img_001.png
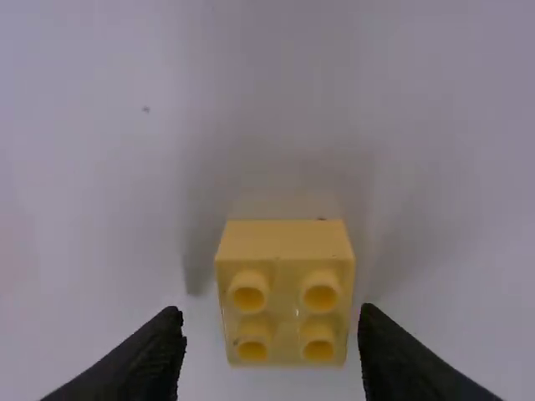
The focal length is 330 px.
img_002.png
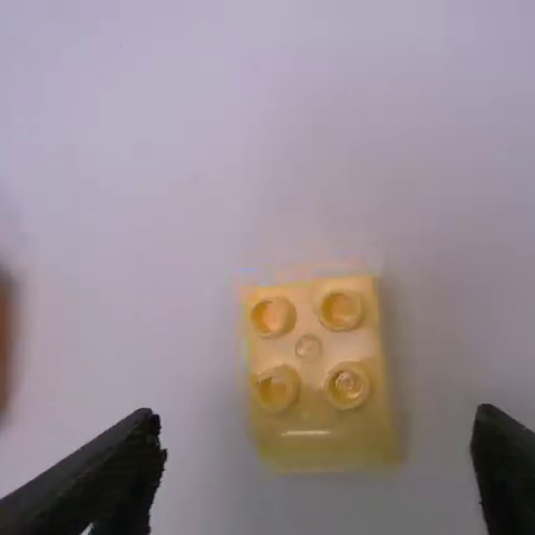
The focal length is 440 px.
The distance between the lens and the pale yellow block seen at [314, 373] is 96 millimetres.
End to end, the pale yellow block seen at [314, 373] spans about 43 millimetres.
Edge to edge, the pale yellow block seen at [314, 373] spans 30 millimetres.
